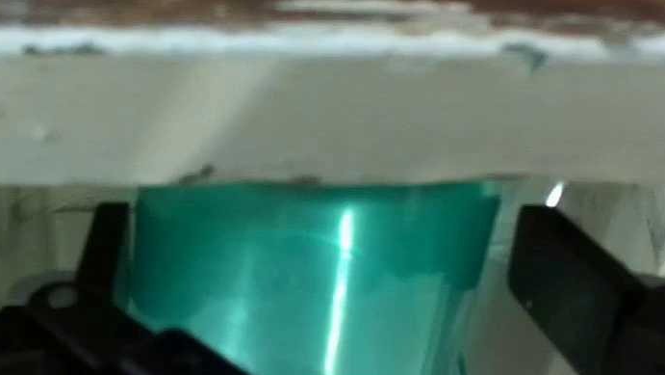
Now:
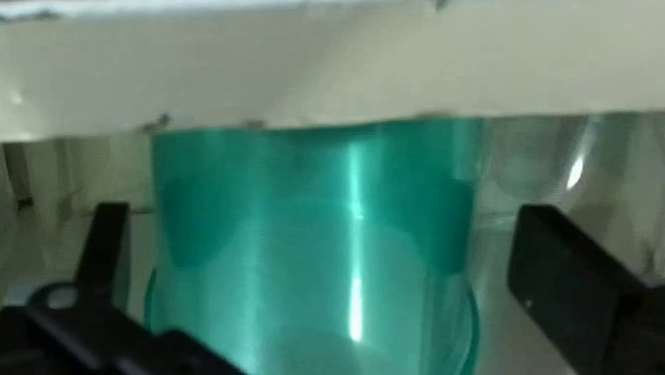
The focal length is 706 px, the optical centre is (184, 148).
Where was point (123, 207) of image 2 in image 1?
on the gripper
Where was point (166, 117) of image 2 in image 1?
[209, 168]
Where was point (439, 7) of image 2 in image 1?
[534, 68]
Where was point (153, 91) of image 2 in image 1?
[199, 139]
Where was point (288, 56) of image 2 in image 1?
[358, 110]
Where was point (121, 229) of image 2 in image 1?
on the gripper
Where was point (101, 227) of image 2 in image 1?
on the gripper
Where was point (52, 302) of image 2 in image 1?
on the gripper
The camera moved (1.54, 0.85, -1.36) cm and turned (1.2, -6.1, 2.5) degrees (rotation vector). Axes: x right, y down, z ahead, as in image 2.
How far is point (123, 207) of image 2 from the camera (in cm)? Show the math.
Same point in image 1: it moves with the camera, so can't triangulate
Estimated depth ~ 15.2 cm
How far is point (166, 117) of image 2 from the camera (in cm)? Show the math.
Same point in image 1: (209, 168)
Lens distortion: small
With the camera's turn undone = (209, 168) rotated by (-1.2, 6.1, -2.5) degrees = (286, 180)
Parallax in x = 286 - 166 = 120 px
Pixels from centre = 286 - 184 = 102 px
Depth = (focal length * move right - pixels from centre * move ahead) / parallax = (706 * 1.54 - 102 * (-1.36)) / 120 = (1087.24 - (-138.72)) / 120 = 1225.96 / 120 = 10.2 cm
